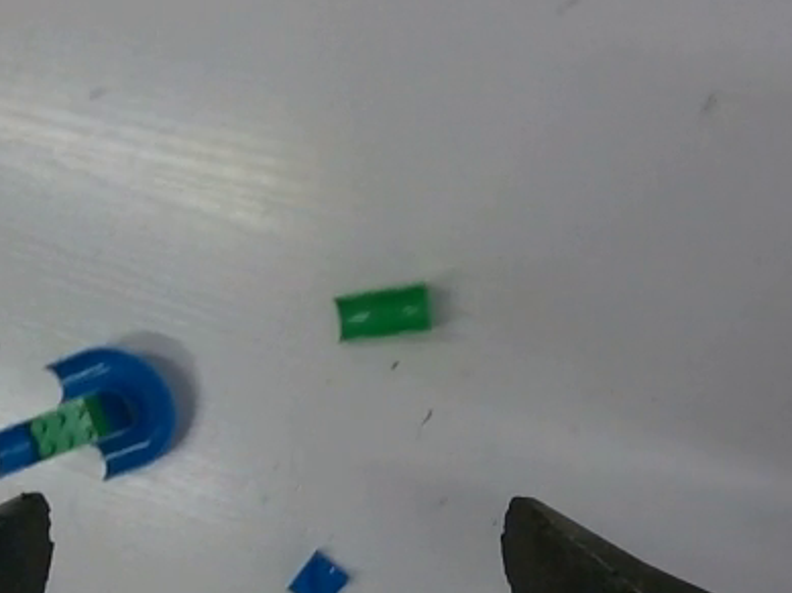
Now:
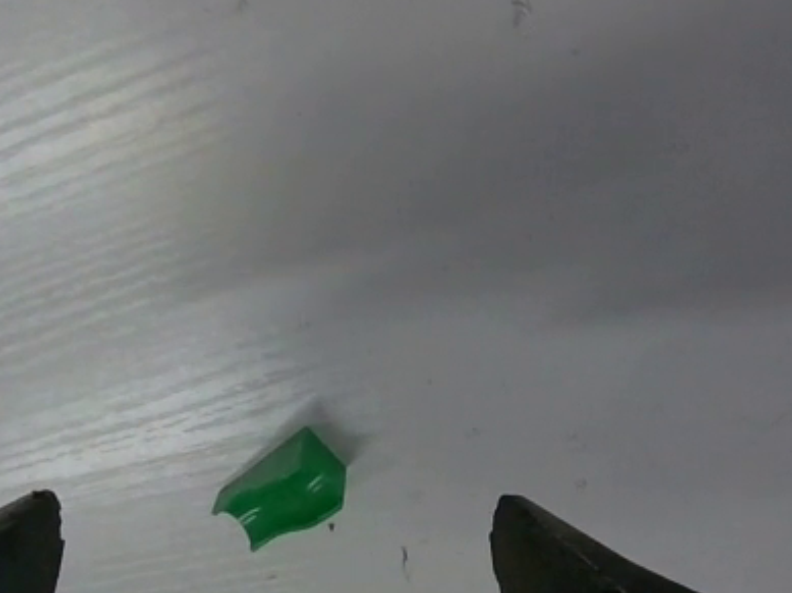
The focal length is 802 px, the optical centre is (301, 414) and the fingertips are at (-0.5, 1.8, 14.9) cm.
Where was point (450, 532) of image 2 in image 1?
[471, 416]
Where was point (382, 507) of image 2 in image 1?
[436, 370]
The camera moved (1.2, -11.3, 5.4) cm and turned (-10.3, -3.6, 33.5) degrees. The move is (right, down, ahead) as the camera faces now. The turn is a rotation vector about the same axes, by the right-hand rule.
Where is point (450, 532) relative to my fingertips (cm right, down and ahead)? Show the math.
Match in image 1: (471, 416)
Lens distortion: small
Without the rotation = (471, 416) rotated by (10.3, 3.6, -33.5) degrees = (456, 164)
Disparity in y = 164 − 532 = -368 px
Pixels from centre = 164 − 414 = -250 px
Depth = (focal length × move down − pixels from centre × move ahead) ÷ disparity = (802 × (-11.3) − (-250) × 5.4) ÷ (-368) = (-9062.6 − (-1350)) ÷ (-368) = -7712.6 ÷ (-368) = 21.0 cm
Right of the camera = (x − centre x) × depth ÷ focal length = (450 − 301) × 21.0 ÷ 802 = 3.9 cm
Down from the camera = (y − centre y) × depth ÷ focal length = (532 − 414) × 21.0 ÷ 802 = 3.1 cm
Offset = (right, down, depth) − fingertips = (3.9, 3.1, 21.0) − (-0.5, 1.8, 14.9) = (4.4, 1.3, 6.1) cm
If I closed now, would that point be between the fingertips? no
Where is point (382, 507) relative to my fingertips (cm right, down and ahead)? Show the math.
Match in image 1: (436, 370)
Lens distortion: small
Without the rotation = (436, 370) rotated by (10.3, 3.6, -33.5) degrees = (400, 143)
Disparity in y = 143 − 507 = -364 px
Pixels from centre = 143 − 414 = -271 px
Depth = (focal length × move down − pixels from centre × move ahead) ÷ disparity = (802 × (-11.3) − (-271) × 5.4) ÷ (-364) = (-9062.6 − (-1463.4)) ÷ (-364) = -7599.2 ÷ (-364) = 20.9 cm
Right of the camera = (x − centre x) × depth ÷ focal length = (382 − 301) × 20.9 ÷ 802 = 2.1 cm
Down from the camera = (y − centre y) × depth ÷ focal length = (507 − 414) × 20.9 ÷ 802 = 2.4 cm
Offset = (right, down, depth) − fingertips = (2.1, 2.4, 20.9) − (-0.5, 1.8, 14.9) = (2.6, 0.6, 6.0) cm
If I closed now, would that point be between the fingertips? no
